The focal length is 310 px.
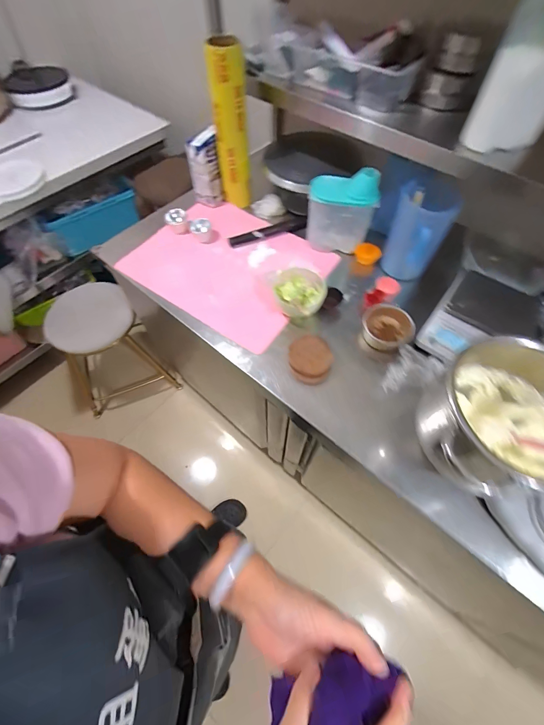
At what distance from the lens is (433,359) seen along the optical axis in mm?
683

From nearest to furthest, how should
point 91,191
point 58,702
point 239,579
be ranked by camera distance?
1. point 58,702
2. point 239,579
3. point 91,191

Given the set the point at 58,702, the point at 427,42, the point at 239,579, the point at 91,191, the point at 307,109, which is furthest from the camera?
the point at 91,191

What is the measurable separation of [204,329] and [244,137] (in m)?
0.552

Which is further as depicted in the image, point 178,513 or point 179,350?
point 179,350

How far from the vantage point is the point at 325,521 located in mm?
1280

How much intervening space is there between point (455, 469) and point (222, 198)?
3.252 feet

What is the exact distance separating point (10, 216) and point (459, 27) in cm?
150.7

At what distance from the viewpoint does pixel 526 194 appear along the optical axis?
774mm

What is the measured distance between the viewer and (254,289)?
822 millimetres

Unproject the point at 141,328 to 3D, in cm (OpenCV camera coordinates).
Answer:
(-76.2, -20.0, 179.1)

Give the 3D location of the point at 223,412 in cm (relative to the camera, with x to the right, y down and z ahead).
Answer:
(-24.0, 24.8, 151.3)

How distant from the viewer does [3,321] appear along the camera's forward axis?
1298 millimetres

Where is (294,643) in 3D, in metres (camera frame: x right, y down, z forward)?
(0.020, 0.247, 0.268)

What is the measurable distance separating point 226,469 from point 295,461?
1.806 feet

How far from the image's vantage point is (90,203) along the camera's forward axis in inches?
54.89

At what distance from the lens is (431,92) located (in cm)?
70.0

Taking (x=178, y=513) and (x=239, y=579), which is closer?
(x=239, y=579)

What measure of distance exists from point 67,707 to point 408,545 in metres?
1.114

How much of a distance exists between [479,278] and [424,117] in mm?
404

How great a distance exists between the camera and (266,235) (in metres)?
0.917

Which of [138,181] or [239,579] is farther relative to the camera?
[138,181]

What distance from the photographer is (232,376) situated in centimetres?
147.6
